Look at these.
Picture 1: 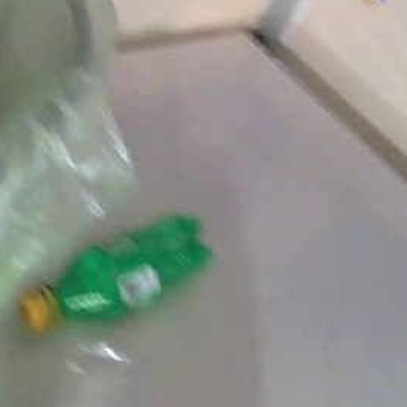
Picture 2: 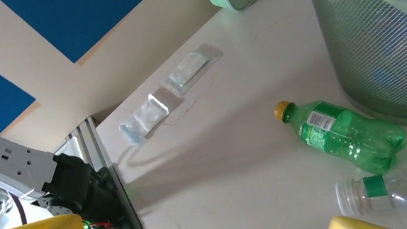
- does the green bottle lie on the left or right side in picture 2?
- Right.
